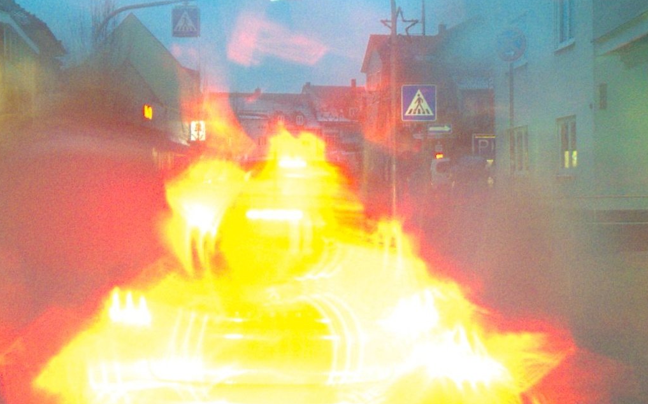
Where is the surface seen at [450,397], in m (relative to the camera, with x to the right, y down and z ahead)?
(0.53, 0.78, 4.36)

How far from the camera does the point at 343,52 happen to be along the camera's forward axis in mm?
22091

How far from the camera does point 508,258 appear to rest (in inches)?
664

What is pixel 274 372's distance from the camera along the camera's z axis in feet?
14.0

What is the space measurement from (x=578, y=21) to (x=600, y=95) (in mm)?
1851

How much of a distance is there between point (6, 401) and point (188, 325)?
3102 mm

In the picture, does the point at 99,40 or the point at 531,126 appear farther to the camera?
the point at 99,40

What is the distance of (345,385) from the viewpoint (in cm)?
432

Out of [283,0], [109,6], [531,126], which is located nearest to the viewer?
[283,0]

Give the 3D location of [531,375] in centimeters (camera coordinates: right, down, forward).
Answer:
(152, 121, 763)

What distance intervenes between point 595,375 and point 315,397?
379cm

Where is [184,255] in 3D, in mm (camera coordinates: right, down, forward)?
(-602, 219, 4435)

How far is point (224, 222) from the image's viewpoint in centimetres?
470

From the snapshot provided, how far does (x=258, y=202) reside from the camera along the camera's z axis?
4701mm

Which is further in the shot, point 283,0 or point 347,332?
point 283,0

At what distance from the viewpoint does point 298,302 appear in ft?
14.1

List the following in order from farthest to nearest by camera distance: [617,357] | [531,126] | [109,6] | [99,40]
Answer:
[109,6]
[99,40]
[531,126]
[617,357]

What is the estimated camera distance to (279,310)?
13.8ft

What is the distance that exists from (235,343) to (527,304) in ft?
23.9

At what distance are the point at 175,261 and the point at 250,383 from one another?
23.9 inches

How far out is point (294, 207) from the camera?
4688mm

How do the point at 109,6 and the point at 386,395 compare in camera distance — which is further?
the point at 109,6

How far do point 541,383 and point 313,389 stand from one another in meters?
3.48
